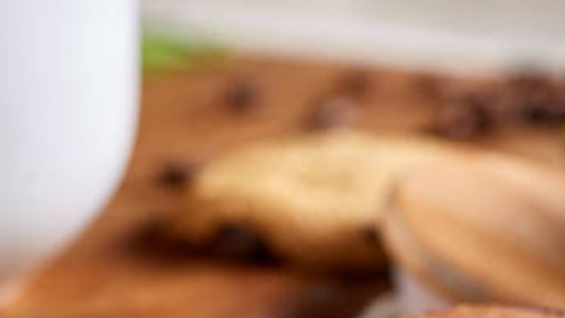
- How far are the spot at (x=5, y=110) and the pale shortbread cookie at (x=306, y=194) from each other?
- The spot at (x=5, y=110) and the pale shortbread cookie at (x=306, y=194) are 8.6 cm apart.
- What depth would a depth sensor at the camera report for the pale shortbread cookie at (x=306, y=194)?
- The distance between the lens and the pale shortbread cookie at (x=306, y=194) is 45.8 cm.
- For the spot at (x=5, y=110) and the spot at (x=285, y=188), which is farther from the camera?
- Of the two, the spot at (x=5, y=110) and the spot at (x=285, y=188), the farther is the spot at (x=285, y=188).
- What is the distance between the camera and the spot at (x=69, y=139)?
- The range from the camera to the spot at (x=69, y=139) is 40.4 cm.
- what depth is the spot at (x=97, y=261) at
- The spot at (x=97, y=261) appears at a camera distance of 45.0 cm.
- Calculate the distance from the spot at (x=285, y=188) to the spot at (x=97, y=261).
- From the spot at (x=285, y=188) to the spot at (x=97, y=261) it is 4.4 cm.
